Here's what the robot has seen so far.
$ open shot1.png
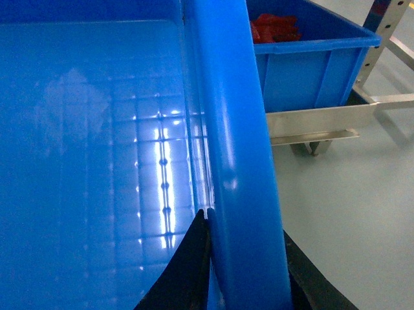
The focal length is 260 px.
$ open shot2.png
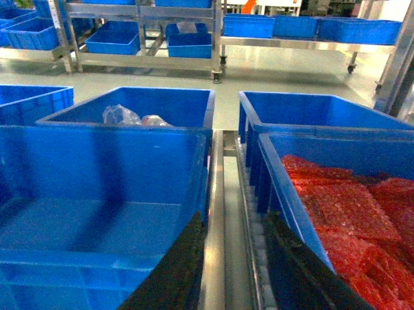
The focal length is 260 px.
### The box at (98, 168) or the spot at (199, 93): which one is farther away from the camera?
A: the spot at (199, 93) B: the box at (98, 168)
A

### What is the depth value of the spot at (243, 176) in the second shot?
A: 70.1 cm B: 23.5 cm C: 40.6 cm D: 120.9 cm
A

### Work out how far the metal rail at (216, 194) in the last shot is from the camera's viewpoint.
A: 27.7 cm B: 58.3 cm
B

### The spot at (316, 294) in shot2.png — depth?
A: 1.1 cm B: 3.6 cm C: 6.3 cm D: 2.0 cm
C

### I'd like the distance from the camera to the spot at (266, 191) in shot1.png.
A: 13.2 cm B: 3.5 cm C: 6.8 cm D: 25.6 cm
C

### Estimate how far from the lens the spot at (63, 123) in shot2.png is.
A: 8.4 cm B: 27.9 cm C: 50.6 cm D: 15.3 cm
C

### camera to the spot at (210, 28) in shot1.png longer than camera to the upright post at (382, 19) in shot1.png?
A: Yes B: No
B

